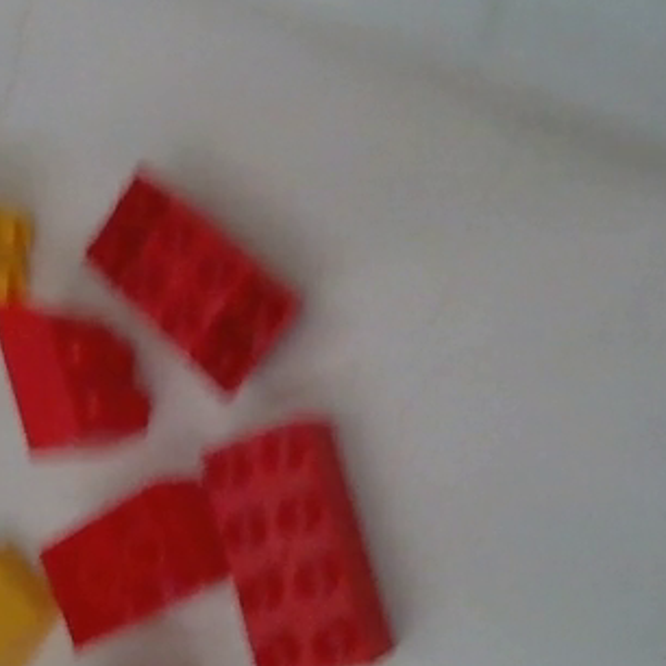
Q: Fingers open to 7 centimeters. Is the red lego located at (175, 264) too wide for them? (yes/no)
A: No.
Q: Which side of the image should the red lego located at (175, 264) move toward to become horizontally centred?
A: Right.
